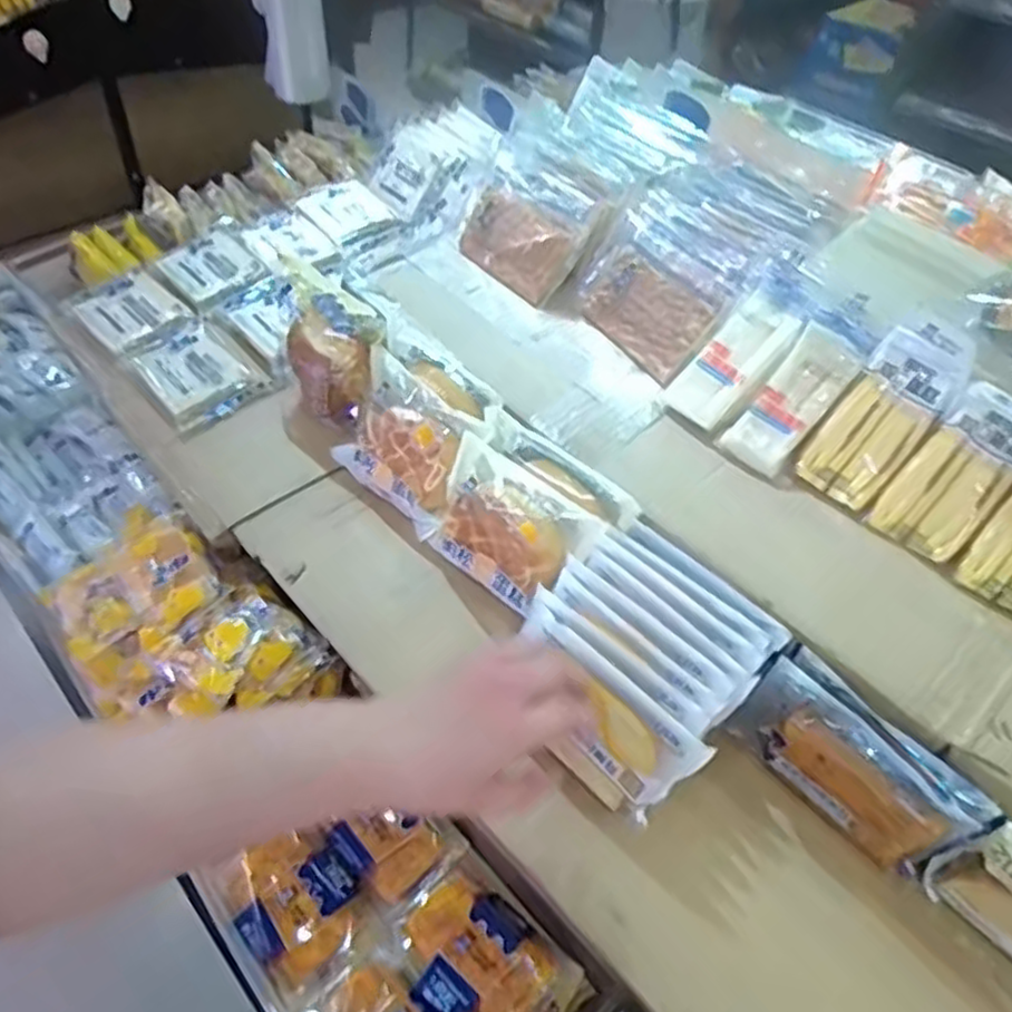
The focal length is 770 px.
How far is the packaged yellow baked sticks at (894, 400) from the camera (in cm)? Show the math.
Opposite edges: (953, 324), (825, 495)
Physical size ≈ 16.6 cm
Size in the image = √((953 - 825)² + (495 - 324)²) = 214 px
Distance from the camera = focal length · physical size / size in the image = 770 · 16.6 / 214 = 59.7 cm
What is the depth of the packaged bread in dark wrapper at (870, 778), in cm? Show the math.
Opposite edges: (764, 672), (957, 845)
Physical size ≈ 17.8 cm
Size in the image = √((957 - 764)² + (845 - 672)²) = 259 px
Distance from the camera = focal length · physical size / size in the image = 770 · 17.8 / 259 = 52.9 cm
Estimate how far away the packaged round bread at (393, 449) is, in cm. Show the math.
Opposite edges: (375, 346), (426, 531)
Physical size ≈ 17.6 cm
Size in the image = √((426 - 375)² + (531 - 346)²) = 192 px
Distance from the camera = focal length · physical size / size in the image = 770 · 17.6 / 192 = 70.6 cm
